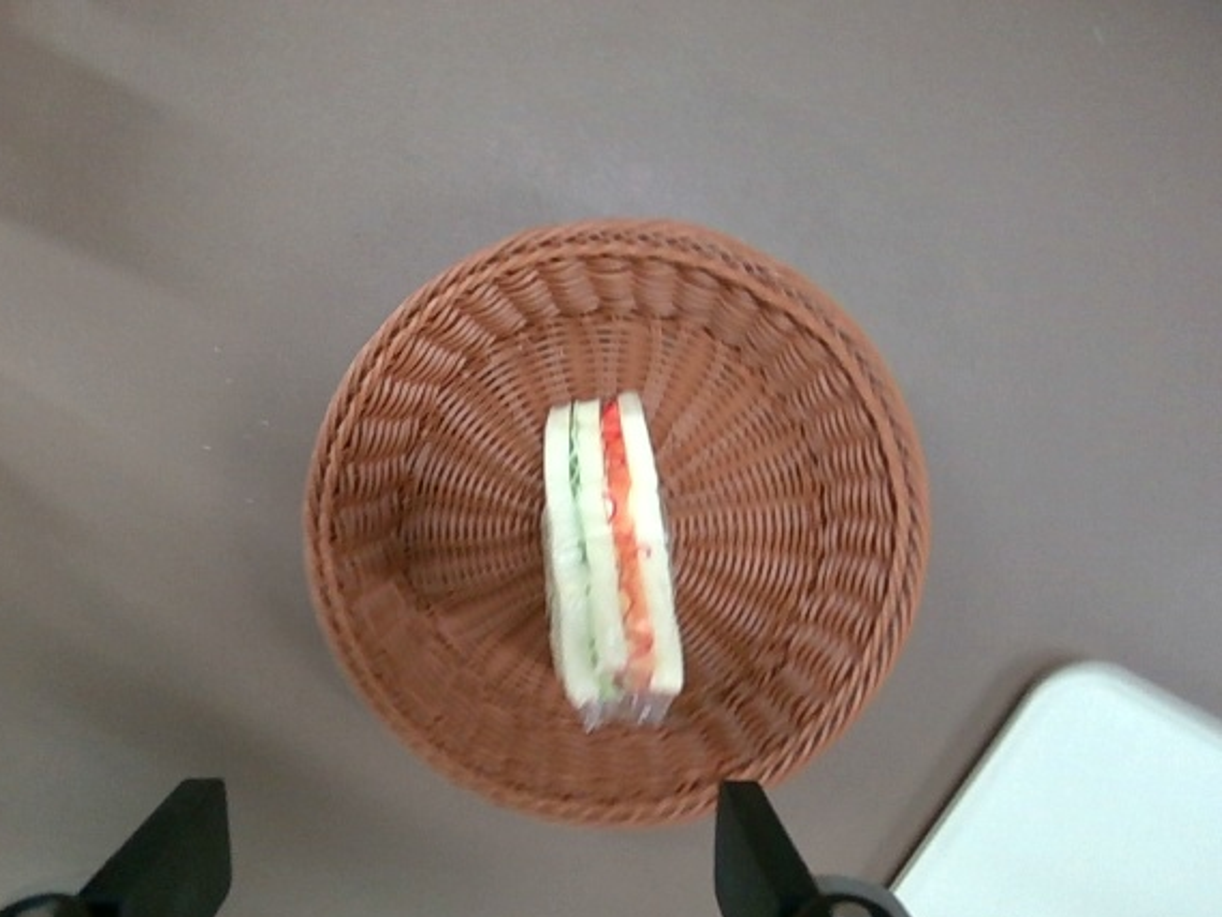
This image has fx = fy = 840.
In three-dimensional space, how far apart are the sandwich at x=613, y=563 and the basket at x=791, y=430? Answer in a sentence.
Going straight from the sandwich to the basket covers 5.2 inches.
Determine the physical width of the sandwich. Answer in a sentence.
To fit around the sandwich, the fingers should spread 2.0 inches.
